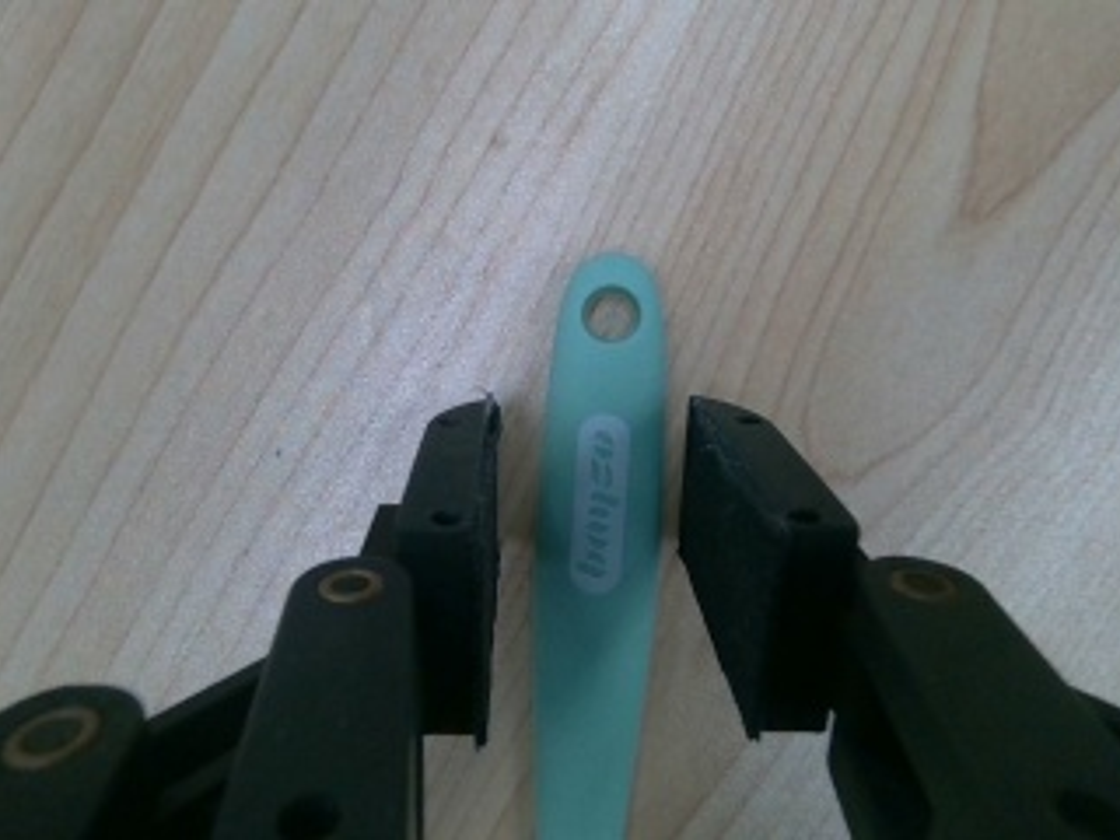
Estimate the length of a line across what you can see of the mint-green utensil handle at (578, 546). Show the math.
True size ≈ 1.7 cm
Edges: (537, 544), (655, 552)
Size in pixels = sqrt((655 - 537)^2 + (552 - 544)^2) = 118 px
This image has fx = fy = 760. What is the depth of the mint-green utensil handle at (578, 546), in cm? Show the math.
Distance = focal length * true size / size in pixels = 760 * 1.7 / 118 = 10.9 cm
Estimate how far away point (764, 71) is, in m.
0.111
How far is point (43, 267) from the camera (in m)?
0.118
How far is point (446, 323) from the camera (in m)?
0.115
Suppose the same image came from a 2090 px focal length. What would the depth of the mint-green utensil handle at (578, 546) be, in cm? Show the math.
Distance = focal length * true size / size in pixels = 2090 * 1.7 / 118 = 30.1 cm
